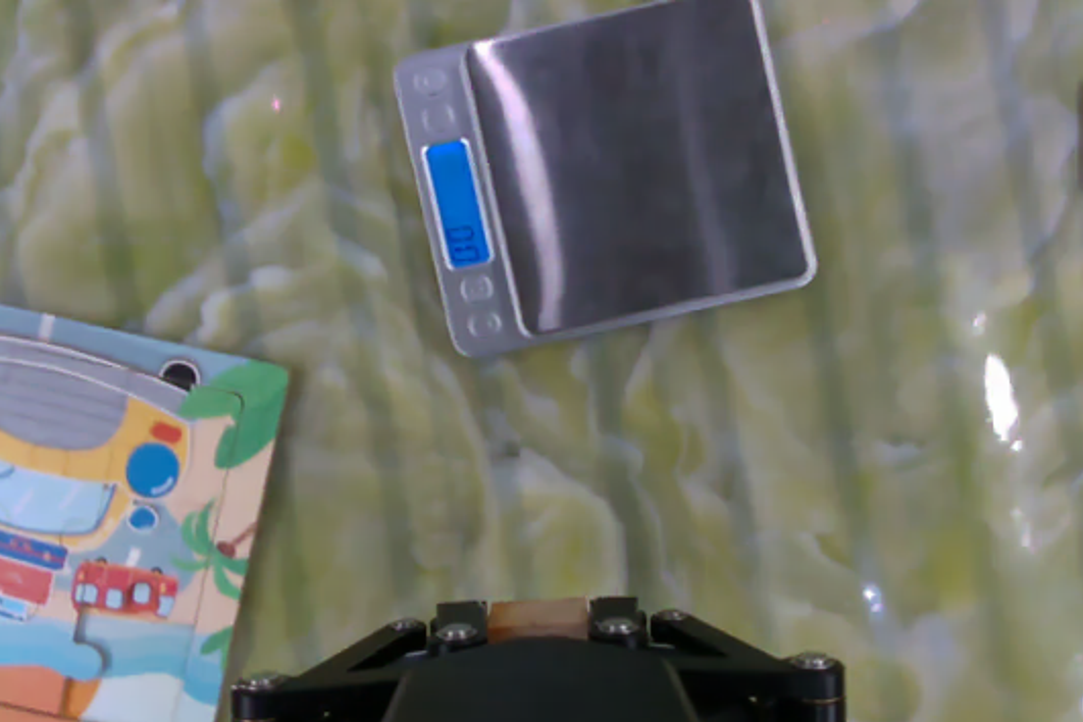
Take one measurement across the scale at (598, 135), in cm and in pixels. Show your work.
Physical size ≈ 12.7 cm
Edge pixels: (425, 211), (786, 132)
Apparent size = √((786 - 425)² + (211 - 132)²) = 370 px
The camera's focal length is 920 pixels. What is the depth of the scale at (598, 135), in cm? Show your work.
Distance = focal length × physical size / apparent size = 920 × 12.7 / 370 = 31.6 cm
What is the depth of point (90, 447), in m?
0.325
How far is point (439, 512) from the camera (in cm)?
33.1
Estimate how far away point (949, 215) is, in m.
0.331
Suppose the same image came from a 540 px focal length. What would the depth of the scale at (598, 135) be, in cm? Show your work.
Distance = focal length × physical size / apparent size = 540 × 12.7 / 370 = 18.5 cm
